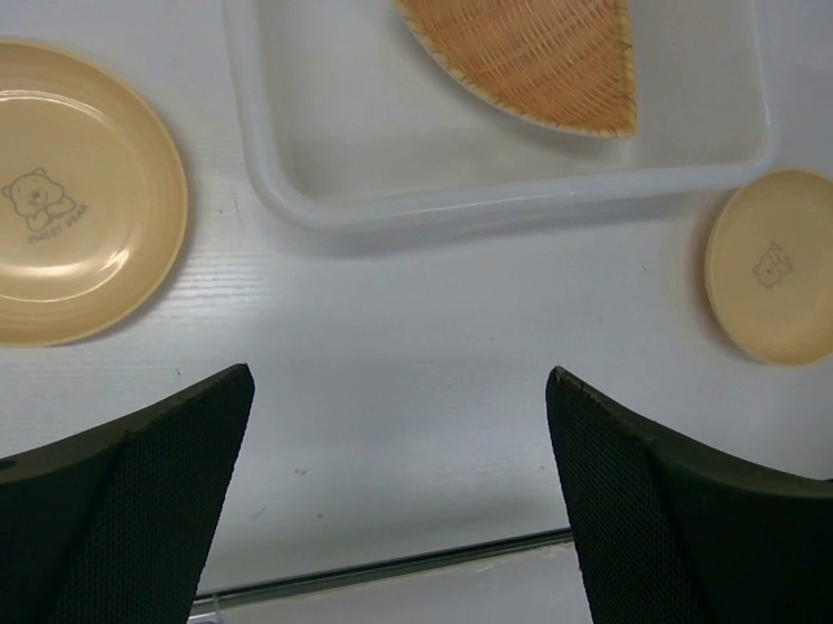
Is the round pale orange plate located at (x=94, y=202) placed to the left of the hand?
Yes
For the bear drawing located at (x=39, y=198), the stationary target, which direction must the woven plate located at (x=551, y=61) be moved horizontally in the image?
Left
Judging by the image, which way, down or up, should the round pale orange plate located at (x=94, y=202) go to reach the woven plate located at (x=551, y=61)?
Up
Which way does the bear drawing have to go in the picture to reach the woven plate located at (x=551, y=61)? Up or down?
Up
